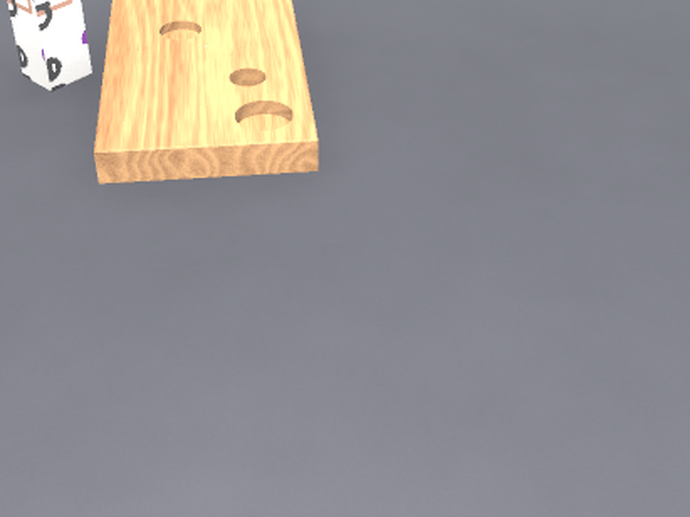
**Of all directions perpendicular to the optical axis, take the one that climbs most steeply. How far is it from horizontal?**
51°

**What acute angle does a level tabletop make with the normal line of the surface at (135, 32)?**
90°

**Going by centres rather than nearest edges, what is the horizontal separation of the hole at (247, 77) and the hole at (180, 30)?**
1.5 in

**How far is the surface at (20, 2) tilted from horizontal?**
90°

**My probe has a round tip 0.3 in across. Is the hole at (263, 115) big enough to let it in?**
Yes

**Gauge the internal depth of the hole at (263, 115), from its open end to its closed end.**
0.2 in

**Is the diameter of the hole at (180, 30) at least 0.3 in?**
Yes

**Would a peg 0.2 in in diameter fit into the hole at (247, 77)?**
Yes

